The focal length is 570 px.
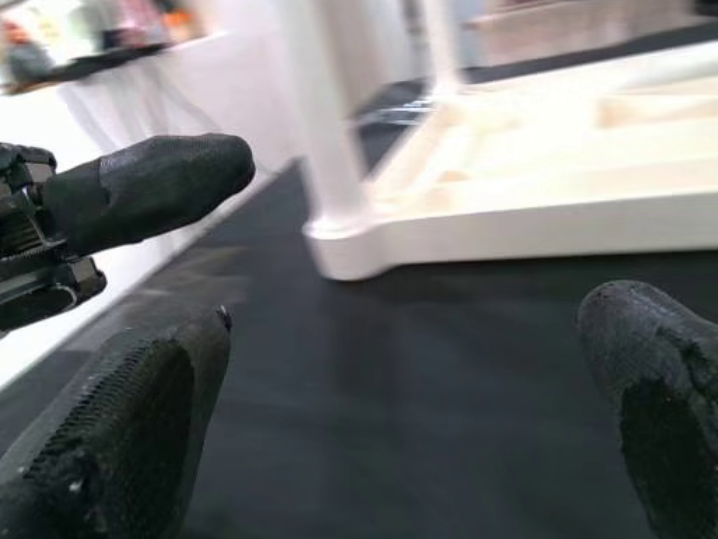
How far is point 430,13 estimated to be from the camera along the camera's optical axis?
637mm

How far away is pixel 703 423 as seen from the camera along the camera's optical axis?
0.220 ft

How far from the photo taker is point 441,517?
0.708 ft

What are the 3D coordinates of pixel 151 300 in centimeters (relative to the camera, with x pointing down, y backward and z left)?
(2.4, -45.4, 16.5)

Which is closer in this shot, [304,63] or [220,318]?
[220,318]

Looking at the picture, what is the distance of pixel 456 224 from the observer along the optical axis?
362 mm

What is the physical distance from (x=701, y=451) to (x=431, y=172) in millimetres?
384

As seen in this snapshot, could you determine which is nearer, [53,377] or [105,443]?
[105,443]

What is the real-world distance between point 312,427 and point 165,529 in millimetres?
207

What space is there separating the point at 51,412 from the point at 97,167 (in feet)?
0.454

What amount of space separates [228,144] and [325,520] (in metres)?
0.151

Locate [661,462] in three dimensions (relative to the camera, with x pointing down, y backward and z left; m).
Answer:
(0.026, -0.076, -0.040)

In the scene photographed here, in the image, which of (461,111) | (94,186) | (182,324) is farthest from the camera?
(461,111)

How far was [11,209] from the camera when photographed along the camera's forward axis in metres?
0.184

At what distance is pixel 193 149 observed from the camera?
0.185 meters

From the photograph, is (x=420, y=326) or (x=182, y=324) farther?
(x=420, y=326)

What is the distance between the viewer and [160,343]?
0.078 m

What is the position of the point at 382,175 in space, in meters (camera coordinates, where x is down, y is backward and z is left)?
(-0.073, -0.442, -0.019)

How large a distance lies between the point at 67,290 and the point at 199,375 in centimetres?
13.1

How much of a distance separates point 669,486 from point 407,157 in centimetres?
40.9

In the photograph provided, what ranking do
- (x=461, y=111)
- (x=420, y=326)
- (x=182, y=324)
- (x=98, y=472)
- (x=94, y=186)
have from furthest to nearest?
(x=461, y=111), (x=420, y=326), (x=94, y=186), (x=182, y=324), (x=98, y=472)

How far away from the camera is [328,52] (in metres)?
0.341

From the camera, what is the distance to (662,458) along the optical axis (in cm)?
7.5
